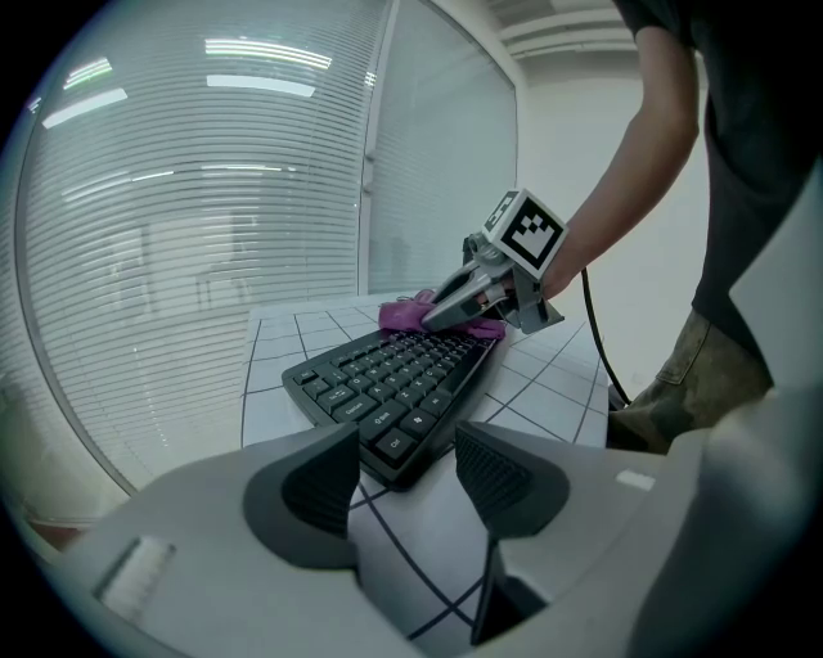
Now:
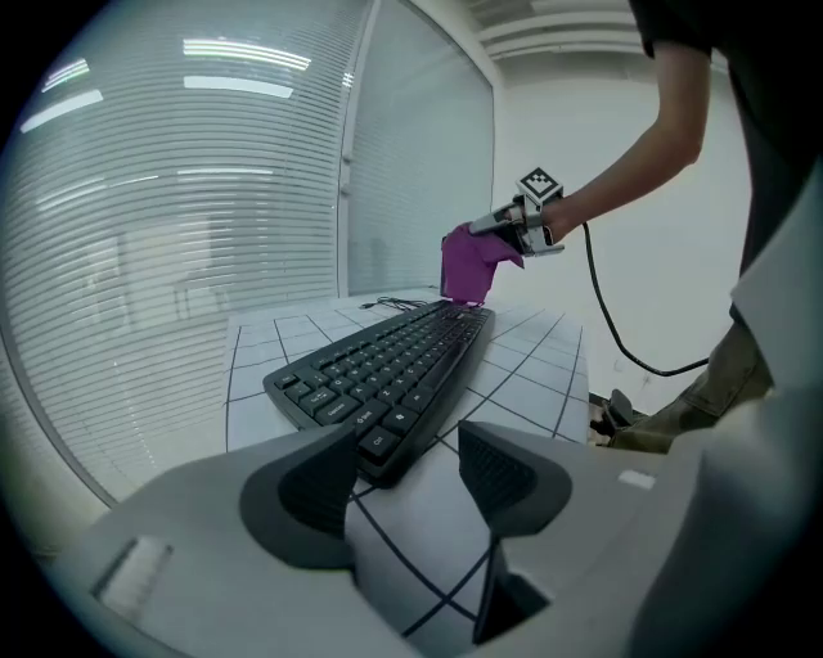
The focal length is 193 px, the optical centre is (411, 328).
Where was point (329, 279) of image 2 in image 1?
[350, 276]
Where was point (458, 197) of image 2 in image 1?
[480, 197]
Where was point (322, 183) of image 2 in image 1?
[344, 181]
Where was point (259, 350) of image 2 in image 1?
[278, 343]
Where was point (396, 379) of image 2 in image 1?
[415, 381]
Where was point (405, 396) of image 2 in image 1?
[424, 399]
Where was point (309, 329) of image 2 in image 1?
[328, 325]
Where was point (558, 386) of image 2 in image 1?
[578, 397]
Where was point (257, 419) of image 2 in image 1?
[274, 413]
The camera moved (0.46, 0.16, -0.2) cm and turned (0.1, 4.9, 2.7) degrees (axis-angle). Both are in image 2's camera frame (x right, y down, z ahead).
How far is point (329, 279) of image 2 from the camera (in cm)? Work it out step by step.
Same point in image 1: (350, 276)
Lens distortion: small
Without the rotation = (350, 276) rotated by (-0.1, -4.9, -2.7) degrees = (329, 278)
Parallax in y = 278 - 279 = -1 px, too small to triangulate
Depth by eye: about 56.8 cm
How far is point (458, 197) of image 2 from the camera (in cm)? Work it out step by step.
Same point in image 1: (480, 197)
Lens distortion: too large to triangulate
Depth by eye: about 90.4 cm
